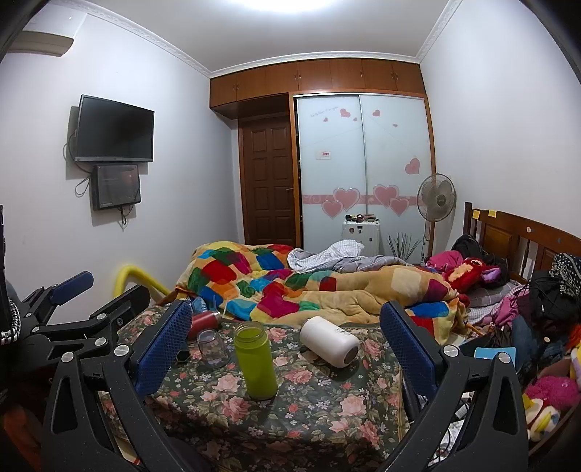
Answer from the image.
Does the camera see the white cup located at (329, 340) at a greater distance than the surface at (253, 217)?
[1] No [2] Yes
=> 1
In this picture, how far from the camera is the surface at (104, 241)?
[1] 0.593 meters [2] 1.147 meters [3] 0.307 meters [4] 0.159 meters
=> 2
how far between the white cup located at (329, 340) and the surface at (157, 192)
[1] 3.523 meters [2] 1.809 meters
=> 2
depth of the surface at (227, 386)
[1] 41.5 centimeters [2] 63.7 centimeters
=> 1
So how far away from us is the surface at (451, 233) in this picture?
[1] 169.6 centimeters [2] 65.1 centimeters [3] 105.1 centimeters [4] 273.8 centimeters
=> 1
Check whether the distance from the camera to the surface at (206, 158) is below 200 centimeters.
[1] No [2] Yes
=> 1
